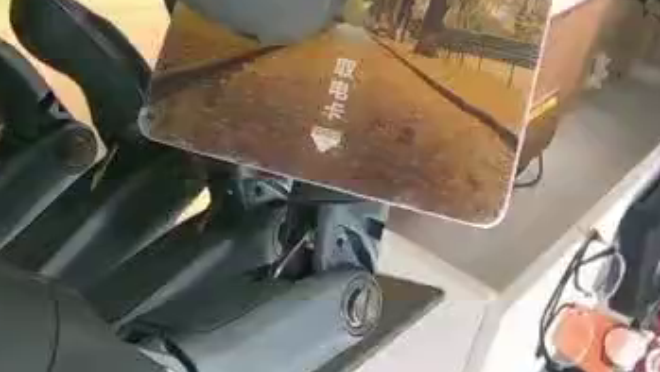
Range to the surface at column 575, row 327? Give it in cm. 80.9 cm
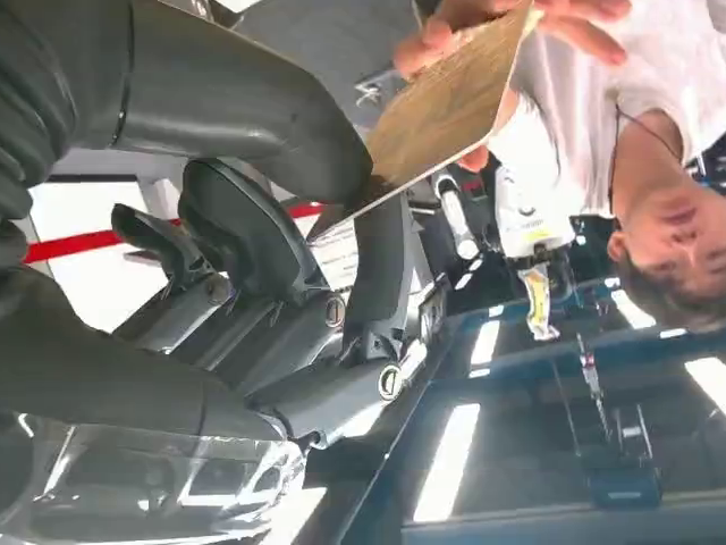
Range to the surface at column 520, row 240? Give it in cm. 198.9 cm
